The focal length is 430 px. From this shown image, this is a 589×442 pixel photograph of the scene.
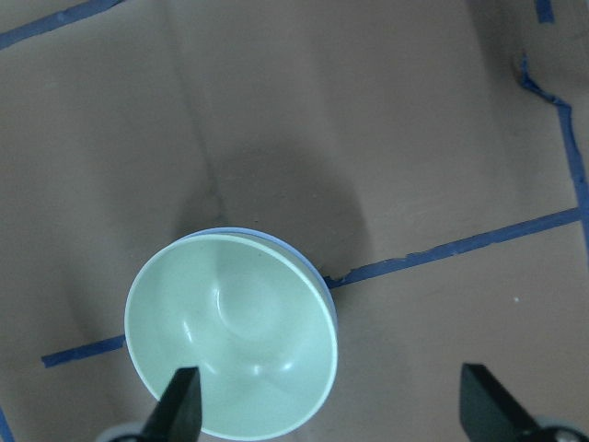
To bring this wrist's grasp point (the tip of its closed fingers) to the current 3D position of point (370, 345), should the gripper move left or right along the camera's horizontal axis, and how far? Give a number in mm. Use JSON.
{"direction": "right", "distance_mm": 43}

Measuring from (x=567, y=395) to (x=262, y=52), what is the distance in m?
0.343

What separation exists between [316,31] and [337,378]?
257 millimetres

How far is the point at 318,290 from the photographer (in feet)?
0.838

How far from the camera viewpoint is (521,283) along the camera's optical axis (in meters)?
0.313

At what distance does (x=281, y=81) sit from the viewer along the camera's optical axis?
300 mm

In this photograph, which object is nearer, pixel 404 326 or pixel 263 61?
pixel 263 61

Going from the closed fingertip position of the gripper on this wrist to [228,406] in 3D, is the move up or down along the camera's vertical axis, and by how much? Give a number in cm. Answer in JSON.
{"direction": "down", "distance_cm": 7.0}

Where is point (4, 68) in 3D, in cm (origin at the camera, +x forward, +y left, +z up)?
(30.7, 21.5, 10.9)

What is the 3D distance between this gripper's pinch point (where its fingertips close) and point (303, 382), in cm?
14.0

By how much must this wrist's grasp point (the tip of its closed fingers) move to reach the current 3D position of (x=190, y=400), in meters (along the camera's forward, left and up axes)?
(-0.030, 0.044, 0.004)

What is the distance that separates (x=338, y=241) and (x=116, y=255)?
0.169 meters

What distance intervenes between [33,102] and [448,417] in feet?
1.291

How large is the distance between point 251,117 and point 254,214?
7.0 centimetres

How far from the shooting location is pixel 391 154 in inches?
11.96

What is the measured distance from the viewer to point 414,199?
30.8cm

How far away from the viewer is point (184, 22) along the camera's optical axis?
0.973 ft

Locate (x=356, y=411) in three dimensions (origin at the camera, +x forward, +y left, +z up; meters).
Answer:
(0.334, -0.044, -0.152)

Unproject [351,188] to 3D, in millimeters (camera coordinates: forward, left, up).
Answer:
(309, -37, 22)

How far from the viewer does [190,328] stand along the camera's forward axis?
0.311m

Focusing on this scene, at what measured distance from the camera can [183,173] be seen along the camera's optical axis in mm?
313

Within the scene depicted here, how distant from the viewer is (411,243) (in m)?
0.312

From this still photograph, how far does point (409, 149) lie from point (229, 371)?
208mm

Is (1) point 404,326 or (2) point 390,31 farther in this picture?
(1) point 404,326
